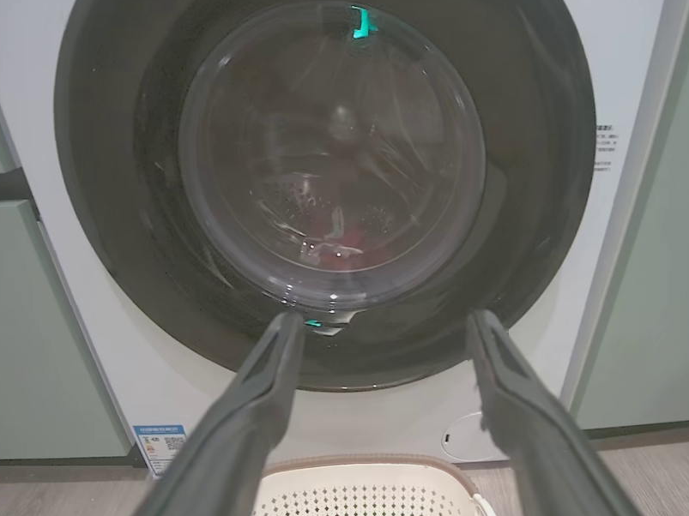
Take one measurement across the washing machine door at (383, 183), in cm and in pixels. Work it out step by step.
Physical size ≈ 47.4 cm
Opposite edges: (67, 183), (589, 183)
Apparent size = 589 - 67 = 522 px
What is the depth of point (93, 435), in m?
0.574
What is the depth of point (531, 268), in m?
0.447
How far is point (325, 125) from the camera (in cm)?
41.7
